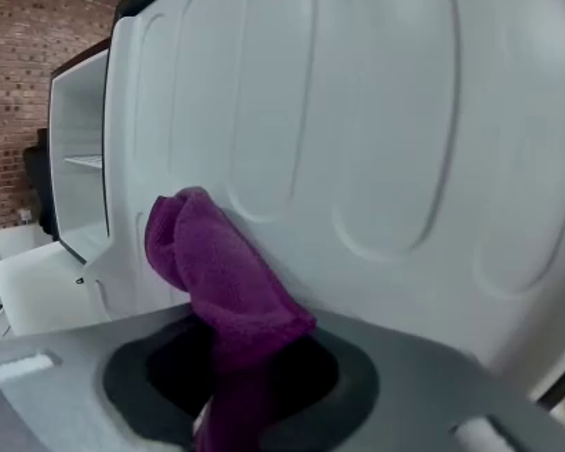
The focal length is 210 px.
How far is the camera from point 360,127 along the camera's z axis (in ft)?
0.242

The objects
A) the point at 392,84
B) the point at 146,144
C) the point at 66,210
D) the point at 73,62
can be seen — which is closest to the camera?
the point at 392,84

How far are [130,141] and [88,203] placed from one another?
467 mm

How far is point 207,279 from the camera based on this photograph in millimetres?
92

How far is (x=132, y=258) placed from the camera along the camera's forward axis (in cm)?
18.6

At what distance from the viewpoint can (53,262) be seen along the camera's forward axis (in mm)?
335

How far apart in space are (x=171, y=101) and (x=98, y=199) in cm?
54.2

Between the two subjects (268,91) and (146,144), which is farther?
(146,144)

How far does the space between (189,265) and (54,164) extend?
53.8 centimetres

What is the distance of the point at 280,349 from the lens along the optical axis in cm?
8.3

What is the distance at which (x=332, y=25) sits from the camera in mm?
63

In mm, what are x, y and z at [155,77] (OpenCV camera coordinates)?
(-93, -112, 114)

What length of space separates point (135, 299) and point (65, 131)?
46.1 centimetres

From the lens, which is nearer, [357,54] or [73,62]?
[357,54]

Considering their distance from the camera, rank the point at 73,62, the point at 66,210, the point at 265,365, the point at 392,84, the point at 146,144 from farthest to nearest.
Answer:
the point at 66,210 → the point at 73,62 → the point at 146,144 → the point at 265,365 → the point at 392,84

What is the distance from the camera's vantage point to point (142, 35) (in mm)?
109

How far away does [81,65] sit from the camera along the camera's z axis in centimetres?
19.5

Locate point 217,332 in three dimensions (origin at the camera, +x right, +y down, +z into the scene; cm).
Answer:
(-2.7, 4.7, 8.3)

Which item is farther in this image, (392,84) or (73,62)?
(73,62)

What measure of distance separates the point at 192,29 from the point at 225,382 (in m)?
0.199

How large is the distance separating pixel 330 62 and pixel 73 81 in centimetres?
54.6

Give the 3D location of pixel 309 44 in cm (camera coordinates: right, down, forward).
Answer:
(1.5, -7.5, 7.0)

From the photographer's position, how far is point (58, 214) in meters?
0.342
